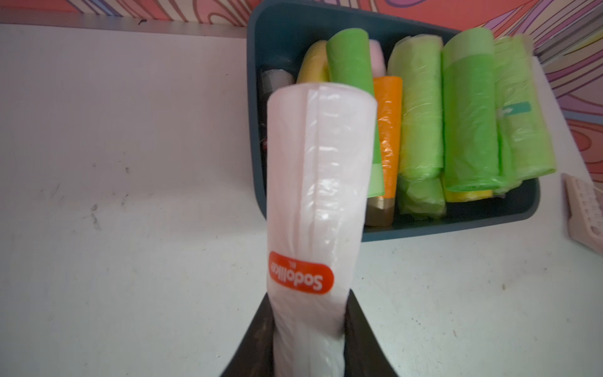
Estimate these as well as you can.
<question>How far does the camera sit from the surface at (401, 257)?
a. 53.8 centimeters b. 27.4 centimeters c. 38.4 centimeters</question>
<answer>b. 27.4 centimeters</answer>
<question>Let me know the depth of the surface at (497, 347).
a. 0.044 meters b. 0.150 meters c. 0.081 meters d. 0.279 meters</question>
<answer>d. 0.279 meters</answer>
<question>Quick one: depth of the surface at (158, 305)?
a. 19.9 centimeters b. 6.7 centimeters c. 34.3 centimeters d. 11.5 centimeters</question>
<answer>a. 19.9 centimeters</answer>
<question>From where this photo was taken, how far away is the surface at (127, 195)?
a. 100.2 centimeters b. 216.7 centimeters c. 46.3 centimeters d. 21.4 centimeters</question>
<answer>d. 21.4 centimeters</answer>
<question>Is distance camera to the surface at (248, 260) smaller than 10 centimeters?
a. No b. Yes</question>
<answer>a. No</answer>
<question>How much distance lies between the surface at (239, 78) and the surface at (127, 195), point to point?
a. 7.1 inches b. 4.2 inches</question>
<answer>a. 7.1 inches</answer>
